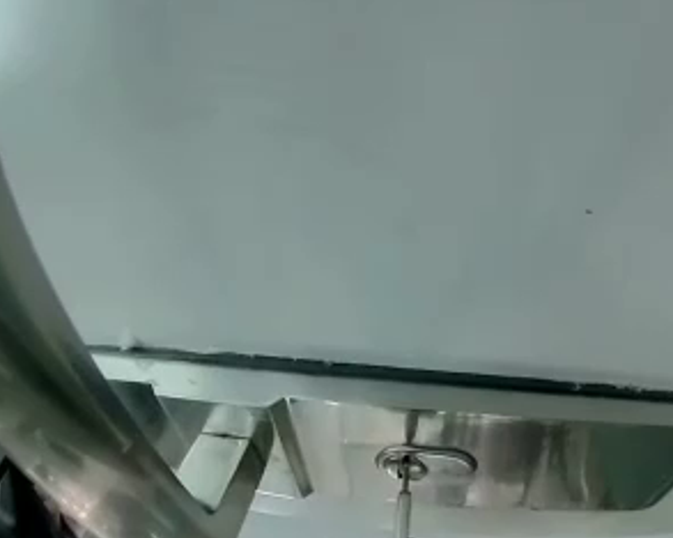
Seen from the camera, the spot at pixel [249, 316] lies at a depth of 10.9 centimeters.
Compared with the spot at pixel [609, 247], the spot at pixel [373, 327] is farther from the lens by 2.7 centimeters.
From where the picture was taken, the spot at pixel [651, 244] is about 6.7 centimeters away.
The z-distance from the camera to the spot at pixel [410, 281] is 9.1 centimeters.
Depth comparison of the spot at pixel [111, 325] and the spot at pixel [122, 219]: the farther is the spot at pixel [111, 325].
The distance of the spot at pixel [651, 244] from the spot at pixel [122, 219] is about 14.7 centimeters.
